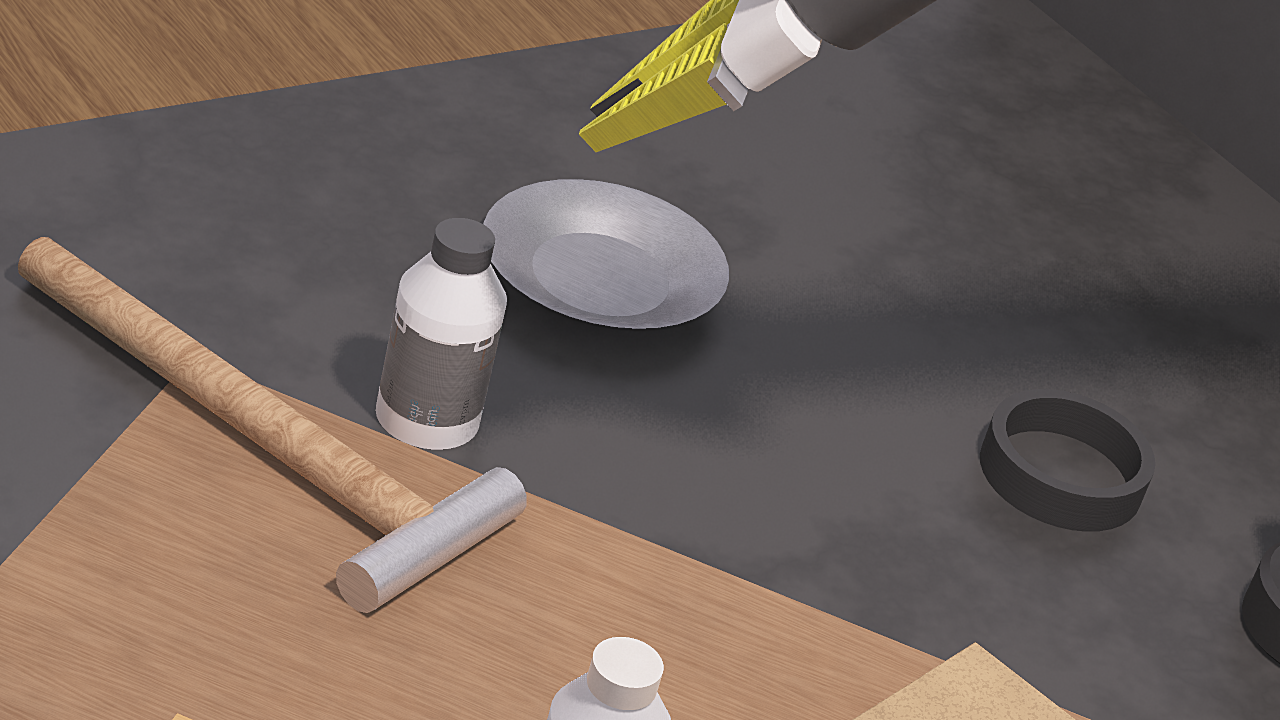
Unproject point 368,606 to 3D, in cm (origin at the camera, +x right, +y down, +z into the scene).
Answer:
(-12.7, 11.6, 127.7)

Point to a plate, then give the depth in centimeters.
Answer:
(606, 253), 155.6 centimeters

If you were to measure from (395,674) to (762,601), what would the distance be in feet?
0.654

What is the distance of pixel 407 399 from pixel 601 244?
22.7cm

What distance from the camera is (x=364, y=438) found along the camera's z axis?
1.386 m

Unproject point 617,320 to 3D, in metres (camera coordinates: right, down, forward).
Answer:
(-0.012, -0.022, 1.491)

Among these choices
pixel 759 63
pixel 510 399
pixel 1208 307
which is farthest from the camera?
pixel 1208 307

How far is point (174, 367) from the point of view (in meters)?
1.370

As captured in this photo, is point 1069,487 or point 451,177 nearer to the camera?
point 1069,487

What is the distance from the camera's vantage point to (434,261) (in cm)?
134.6

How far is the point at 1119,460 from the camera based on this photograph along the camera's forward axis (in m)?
1.499

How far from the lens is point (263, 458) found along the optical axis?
1357 mm

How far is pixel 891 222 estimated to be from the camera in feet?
5.427

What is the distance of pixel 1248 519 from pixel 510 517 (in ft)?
1.389

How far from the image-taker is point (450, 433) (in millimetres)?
1387

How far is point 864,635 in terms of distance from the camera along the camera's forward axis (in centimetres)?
134.6

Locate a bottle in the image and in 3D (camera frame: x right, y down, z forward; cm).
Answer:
(443, 340), at (-9.7, -1.0, 134.9)

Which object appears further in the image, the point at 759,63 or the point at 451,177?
the point at 451,177

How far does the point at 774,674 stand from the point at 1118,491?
246 mm
